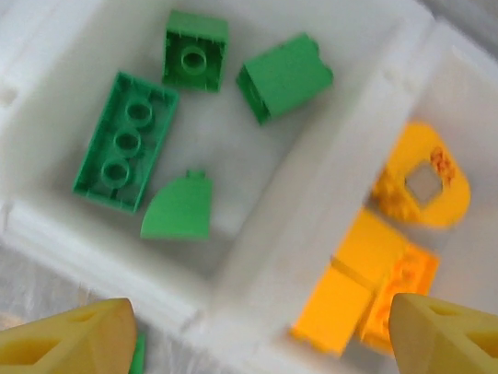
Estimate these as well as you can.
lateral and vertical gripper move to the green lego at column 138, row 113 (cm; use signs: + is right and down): -6.1, -2.5
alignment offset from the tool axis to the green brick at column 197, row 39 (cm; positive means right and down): -3.2, -5.8
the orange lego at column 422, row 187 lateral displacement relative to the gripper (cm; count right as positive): 8.8
